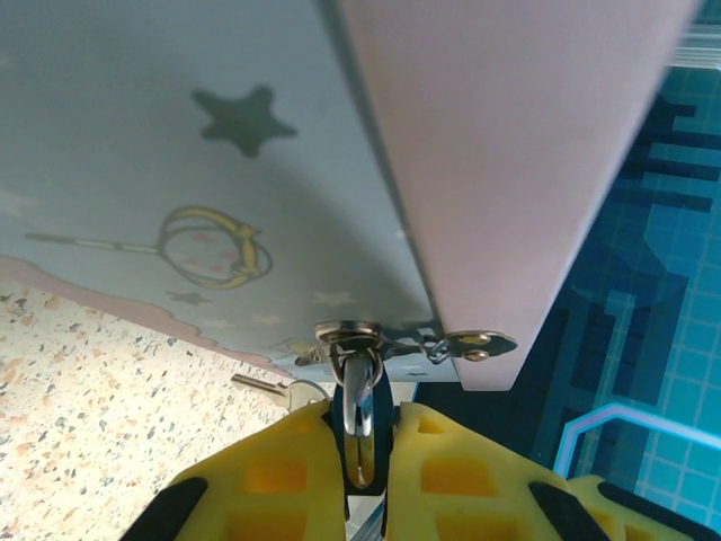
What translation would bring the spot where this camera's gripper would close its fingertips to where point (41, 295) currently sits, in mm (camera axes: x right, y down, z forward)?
(-80, -28, 13)

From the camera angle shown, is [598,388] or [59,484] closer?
[59,484]

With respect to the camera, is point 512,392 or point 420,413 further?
point 512,392

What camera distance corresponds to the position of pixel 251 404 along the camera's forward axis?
0.21 metres

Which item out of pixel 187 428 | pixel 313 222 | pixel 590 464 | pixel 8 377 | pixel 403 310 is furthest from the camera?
pixel 590 464

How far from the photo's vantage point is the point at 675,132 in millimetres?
596

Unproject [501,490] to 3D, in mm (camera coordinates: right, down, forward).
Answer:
(20, 31, 61)

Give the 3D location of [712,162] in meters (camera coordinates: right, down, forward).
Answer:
(0.468, -0.142, 0.577)

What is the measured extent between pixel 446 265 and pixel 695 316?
0.66 metres

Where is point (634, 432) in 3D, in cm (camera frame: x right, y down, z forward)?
(35.6, 21.1, 56.3)

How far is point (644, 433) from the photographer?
0.56 m

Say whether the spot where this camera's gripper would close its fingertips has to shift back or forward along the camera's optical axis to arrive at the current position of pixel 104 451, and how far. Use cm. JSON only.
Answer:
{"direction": "forward", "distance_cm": 4.4}

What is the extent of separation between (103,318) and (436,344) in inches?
3.80

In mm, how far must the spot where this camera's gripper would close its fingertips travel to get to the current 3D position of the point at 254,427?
146

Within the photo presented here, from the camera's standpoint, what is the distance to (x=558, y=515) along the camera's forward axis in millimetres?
54

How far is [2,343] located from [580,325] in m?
0.64

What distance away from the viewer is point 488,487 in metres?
0.06

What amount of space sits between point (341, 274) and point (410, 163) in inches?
0.99

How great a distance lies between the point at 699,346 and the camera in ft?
1.82

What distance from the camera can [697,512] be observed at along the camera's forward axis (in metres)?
0.53

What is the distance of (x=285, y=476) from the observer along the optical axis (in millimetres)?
68

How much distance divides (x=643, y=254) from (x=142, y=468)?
2.106 feet

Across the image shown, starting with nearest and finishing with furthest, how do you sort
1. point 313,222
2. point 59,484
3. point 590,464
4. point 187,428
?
point 313,222, point 59,484, point 187,428, point 590,464

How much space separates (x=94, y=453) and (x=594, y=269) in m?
0.63

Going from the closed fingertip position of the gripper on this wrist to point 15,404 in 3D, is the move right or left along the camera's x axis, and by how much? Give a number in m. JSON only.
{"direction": "left", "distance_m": 0.087}

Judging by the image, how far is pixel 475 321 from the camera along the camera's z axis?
0.07 meters

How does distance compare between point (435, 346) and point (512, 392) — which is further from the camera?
point (512, 392)
